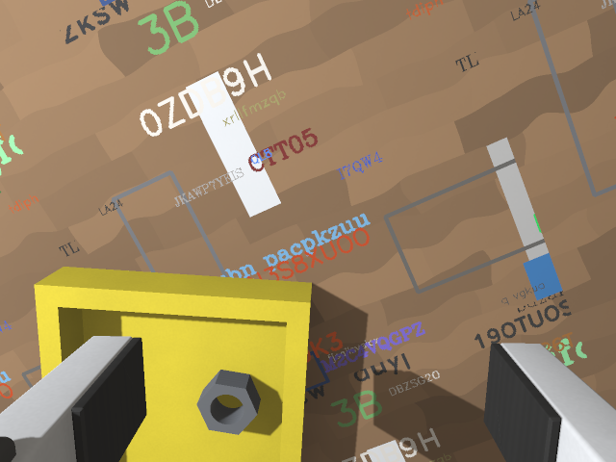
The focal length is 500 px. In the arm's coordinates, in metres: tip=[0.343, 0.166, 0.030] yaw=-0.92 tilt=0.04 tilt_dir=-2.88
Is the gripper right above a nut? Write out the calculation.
Nut: pixel (225, 414)
Where the gripper would land: (318, 282)
Offset right in the image ≈ -0.035 m
Offset up in the image ≈ -0.050 m
Image right, in the arm's axes = (cos(yaw), sin(yaw)) = (cos(-0.92), sin(-0.92)) = (0.606, -0.796)
Image up, in the arm's axes = (-sin(yaw), cos(yaw)) = (0.796, 0.606)
Move = offset right × image right + offset up × image up = -0.035 × (0.606, -0.796) + (-0.050) × (0.796, 0.606) = (-0.061, -0.002) m
Target = tip + move = (0.343, 0.166) + (-0.061, -0.002) = (0.282, 0.164) m
Length of the move = √((-0.061)² + (-0.002)²) = 0.061 m
Lined up (within 0.02 m)? 0.061 ≥ 0.02, so no
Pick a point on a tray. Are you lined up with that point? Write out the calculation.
Tray: pixel (191, 353)
Where the gripper would land: (318, 282)
Offset right in the image ≈ -0.048 m
Offset up in the image ≈ -0.028 m
Image right, in the arm's axes = (cos(yaw), sin(yaw)) = (cos(-0.92), sin(-0.92)) = (0.606, -0.796)
Image up, in the arm's axes = (-sin(yaw), cos(yaw)) = (0.796, 0.606)
Move = offset right × image right + offset up × image up = -0.048 × (0.606, -0.796) + (-0.028) × (0.796, 0.606) = (-0.051, 0.021) m
Target = tip + move = (0.343, 0.166) + (-0.051, 0.021) = (0.292, 0.187) m
Length of the move = √((-0.051)² + 0.021²) = 0.055 m
Lined up (within 0.02 m)? 0.055 ≥ 0.02, so no
